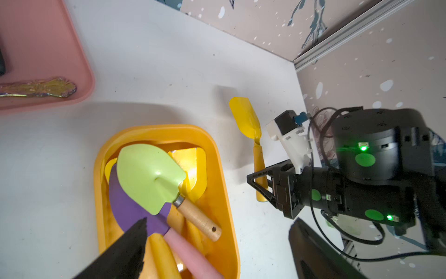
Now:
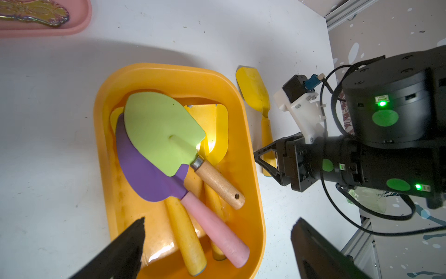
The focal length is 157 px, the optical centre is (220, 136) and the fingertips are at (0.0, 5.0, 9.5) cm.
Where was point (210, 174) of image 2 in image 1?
[190, 210]
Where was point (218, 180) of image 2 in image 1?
[197, 215]
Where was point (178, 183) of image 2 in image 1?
[161, 221]
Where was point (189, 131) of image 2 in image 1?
[172, 173]
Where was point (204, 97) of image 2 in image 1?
[186, 141]
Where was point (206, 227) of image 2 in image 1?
[186, 261]
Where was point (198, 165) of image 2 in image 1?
[179, 203]
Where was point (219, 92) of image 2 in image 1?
[198, 139]
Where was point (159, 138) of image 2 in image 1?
[145, 181]
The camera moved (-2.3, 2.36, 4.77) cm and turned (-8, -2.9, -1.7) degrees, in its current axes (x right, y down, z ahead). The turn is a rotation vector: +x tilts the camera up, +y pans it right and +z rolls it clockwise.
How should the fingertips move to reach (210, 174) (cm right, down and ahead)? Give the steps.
Same point in image 1: (190, 210)
Lens distortion: small
Corrected for the turn = (190, 210) rotated by (8, 2.9, 1.7) degrees = (198, 183)
Disparity in x = 198 - 210 = -12 px
Pixels from centre = 198 - 220 = -22 px
Depth = (focal length * move right - pixels from centre * move ahead) / disparity = (157 * (-2.3) - (-22) * 4.77) / (-12) = (-361.1 - (-104.94)) / (-12) = -256.16 / (-12) = 21.3 cm
Right of the camera ~ -1.3 cm
Down from the camera ~ 4.8 cm
Offset = (right, down, depth) - fingertips = (-1.3, 4.8, 21.3) - (0.0, 5.0, 9.5) = (-1.3, -0.2, 11.8) cm
Would closing now pinch that exact spot? no
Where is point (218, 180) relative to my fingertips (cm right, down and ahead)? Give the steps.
Same point in image 1: (197, 215)
Lens distortion: small
Corrected for the turn = (197, 215) rotated by (8, 2.9, 1.7) degrees = (204, 188)
Disparity in x = 204 - 218 = -14 px
Pixels from centre = 204 - 220 = -16 px
Depth = (focal length * move right - pixels from centre * move ahead) / disparity = (157 * (-2.3) - (-16) * 4.77) / (-14) = (-361.1 - (-76.32)) / (-14) = -284.78 / (-14) = 20.3 cm
Right of the camera ~ -0.2 cm
Down from the camera ~ 5.4 cm
Offset = (right, down, depth) - fingertips = (-0.2, 5.4, 20.3) - (0.0, 5.0, 9.5) = (-0.2, 0.4, 10.8) cm
Would closing now pinch that exact spot? no
